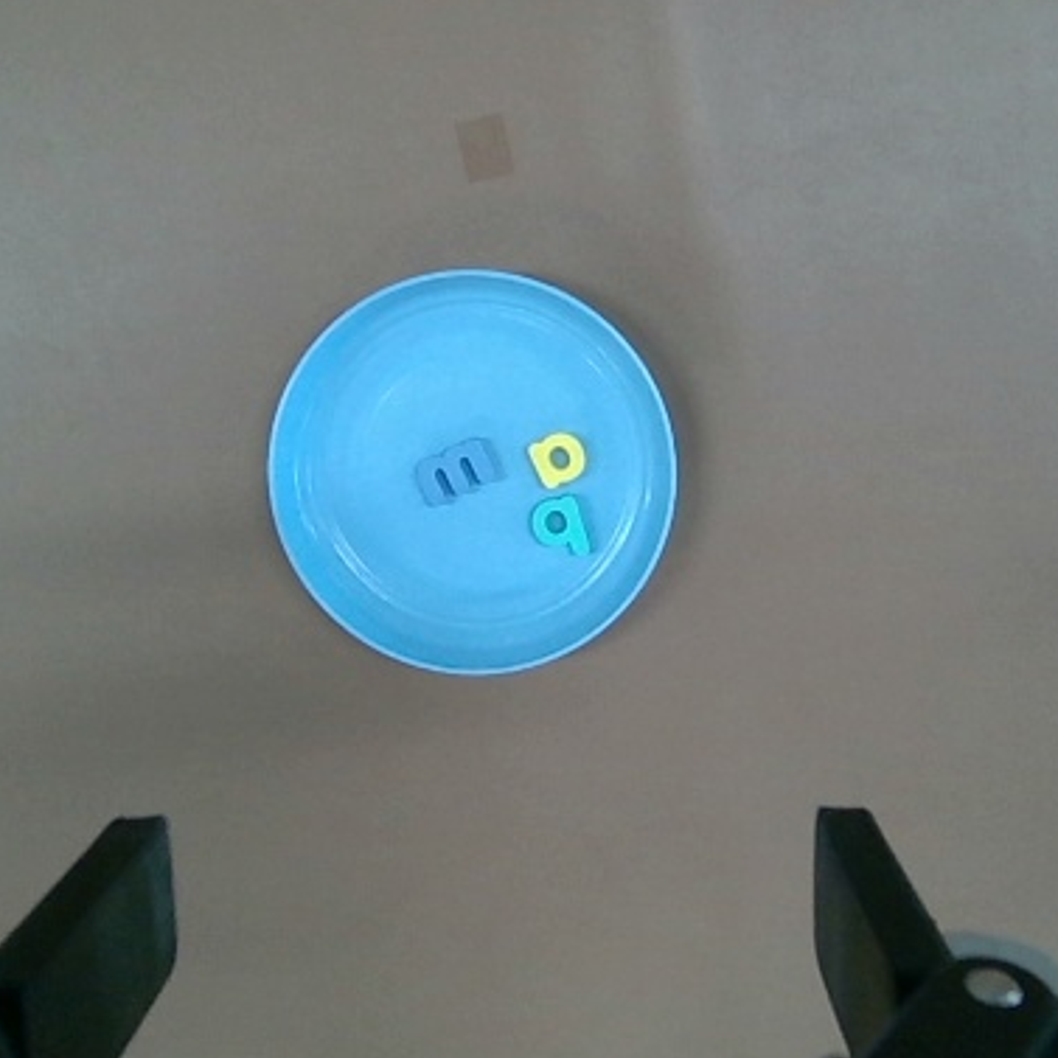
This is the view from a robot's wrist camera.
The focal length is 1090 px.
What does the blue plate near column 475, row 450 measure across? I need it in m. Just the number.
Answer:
0.196
